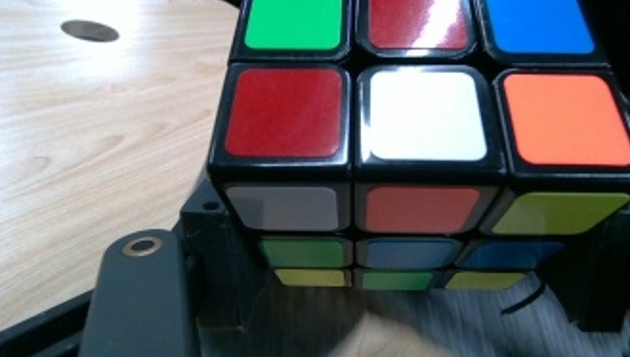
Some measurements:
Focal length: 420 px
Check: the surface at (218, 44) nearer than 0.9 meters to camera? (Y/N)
Y.
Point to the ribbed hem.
I can't find the ribbed hem in this picture.
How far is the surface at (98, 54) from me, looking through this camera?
About 0.391 meters.
